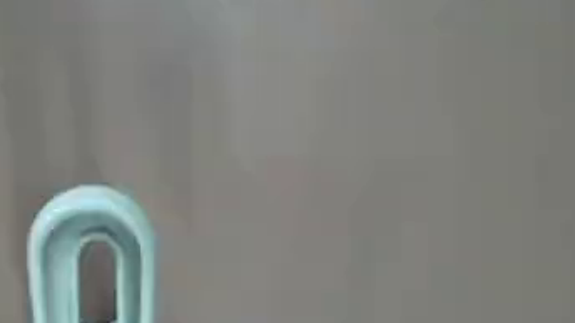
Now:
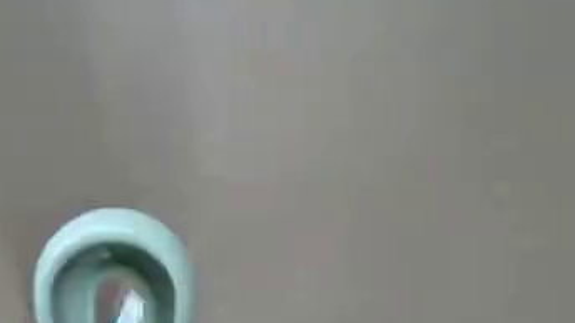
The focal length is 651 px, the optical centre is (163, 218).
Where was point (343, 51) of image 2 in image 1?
[376, 54]
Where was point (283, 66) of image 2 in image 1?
[320, 68]
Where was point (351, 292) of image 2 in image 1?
[378, 278]
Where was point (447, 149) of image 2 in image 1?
[471, 148]
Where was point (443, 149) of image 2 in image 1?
[468, 148]
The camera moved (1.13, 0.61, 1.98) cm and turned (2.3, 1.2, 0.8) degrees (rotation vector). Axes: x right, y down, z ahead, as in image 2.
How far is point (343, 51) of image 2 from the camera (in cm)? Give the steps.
Same point in image 1: (376, 54)
Lens distortion: small
With the camera's turn undone = (376, 54) rotated by (-2.3, -1.2, -0.8) degrees = (357, 80)
Shift in y = 80 - 51 = 29 px
Pixels from centre = 80 - 218 = -138 px
Depth = (focal length * move down - pixels from centre * move ahead) / shift = (651 * 0.61 - (-138) * 1.98) / 29 = (397.11 - (-273.24)) / 29 = 670.35 / 29 = 23.1 cm
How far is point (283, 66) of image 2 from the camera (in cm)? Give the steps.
Same point in image 1: (320, 68)
Lens distortion: small
With the camera's turn undone = (320, 68) rotated by (-2.3, -1.2, -0.8) degrees = (302, 94)
Shift in y = 94 - 66 = 28 px
Pixels from centre = 94 - 218 = -124 px
Depth = (focal length * move down - pixels from centre * move ahead) / shift = (651 * 0.61 - (-124) * 1.98) / 28 = (397.11 - (-245.52)) / 28 = 642.63 / 28 = 23.0 cm
